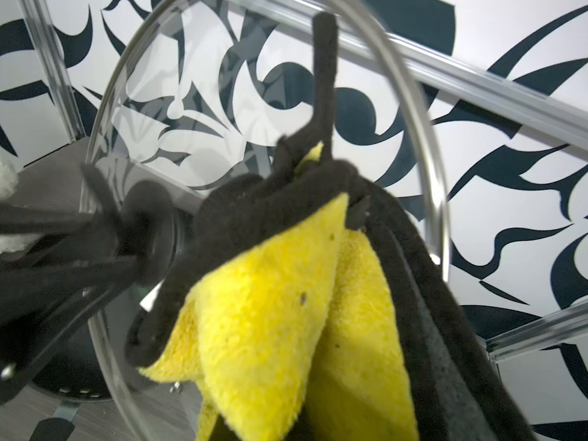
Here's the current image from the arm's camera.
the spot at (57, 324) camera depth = 10.2 cm
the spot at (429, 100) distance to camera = 39.4 cm
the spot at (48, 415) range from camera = 29.8 cm
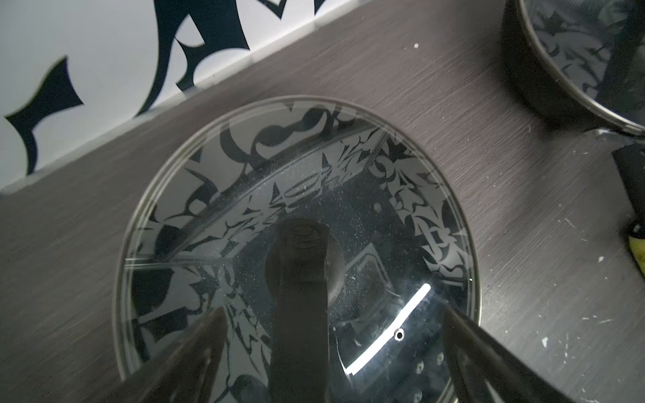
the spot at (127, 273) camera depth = 18.0 cm
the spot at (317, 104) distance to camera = 22.8 cm
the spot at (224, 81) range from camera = 33.3 cm
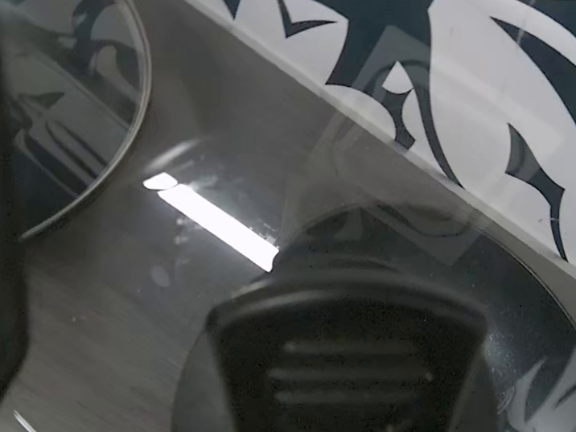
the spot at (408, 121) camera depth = 58.4 cm
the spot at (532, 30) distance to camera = 45.6 cm
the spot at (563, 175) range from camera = 53.2 cm
